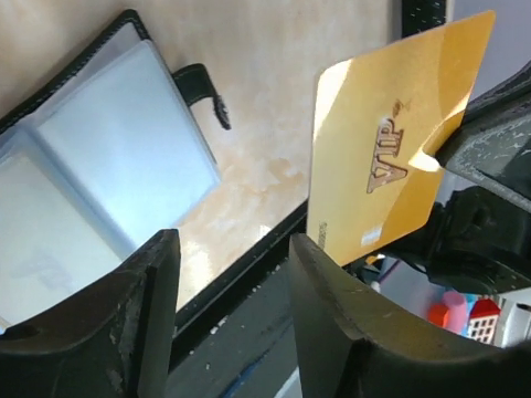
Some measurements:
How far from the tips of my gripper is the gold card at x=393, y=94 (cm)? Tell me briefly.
6.5 cm, roughly.
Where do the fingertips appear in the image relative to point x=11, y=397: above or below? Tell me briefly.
The fingertips appear above point x=11, y=397 in the image.
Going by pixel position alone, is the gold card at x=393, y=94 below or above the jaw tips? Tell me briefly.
In the image, the gold card at x=393, y=94 is above the jaw tips.
